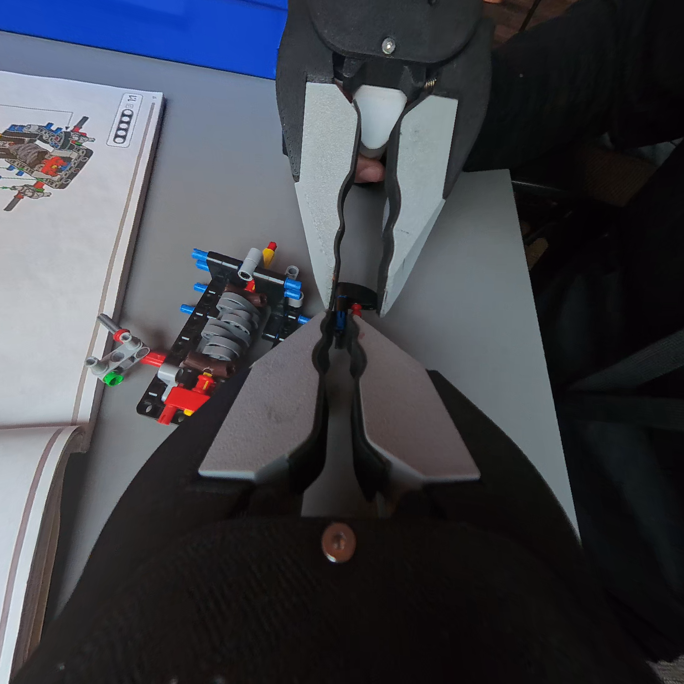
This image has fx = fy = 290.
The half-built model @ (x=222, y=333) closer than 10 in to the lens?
Yes.

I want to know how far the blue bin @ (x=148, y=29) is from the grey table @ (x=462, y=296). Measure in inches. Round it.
13 in.

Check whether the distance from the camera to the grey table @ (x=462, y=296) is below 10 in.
Yes.

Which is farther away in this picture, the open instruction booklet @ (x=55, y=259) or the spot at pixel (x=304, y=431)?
The open instruction booklet @ (x=55, y=259).

